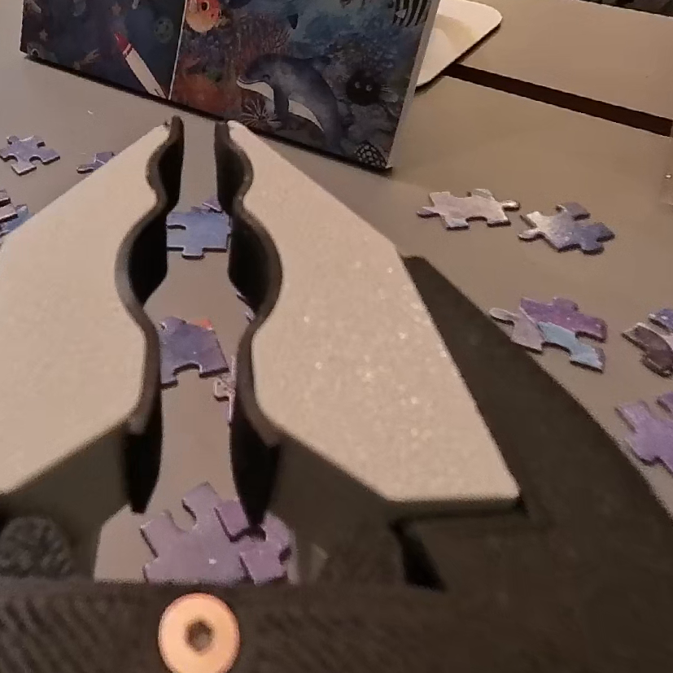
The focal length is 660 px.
Which lies at the greater depth: pixel x=635, y=436 or pixel x=560, y=48?
(A) pixel x=560, y=48
(B) pixel x=635, y=436
(A)
Calculate the distance from pixel x=617, y=670 to pixel x=311, y=298.
(A) 1.0 cm
(B) 2.2 cm
(C) 0.5 cm
(D) 4.6 cm
(D)
Pixel x=311, y=298 — depth?
(A) 13.3 cm
(B) 8.9 cm
(B)
Distance of pixel x=617, y=670 from the lens?
(A) 3.3 cm
(B) 6.5 cm
(C) 24.8 cm
(D) 12.7 cm
(B)
What depth does the camera see pixel x=54, y=576 at?
(A) 5.9 cm
(B) 20.5 cm
(C) 3.2 cm
(D) 11.0 cm
(A)
camera to pixel x=565, y=538 distance pls
(A) 7.2 cm
(B) 3.5 cm
(C) 10.4 cm
(D) 5.0 cm
(A)
What depth does the camera see pixel x=14, y=632 at?
(A) 5.3 cm
(B) 3.3 cm
(A)
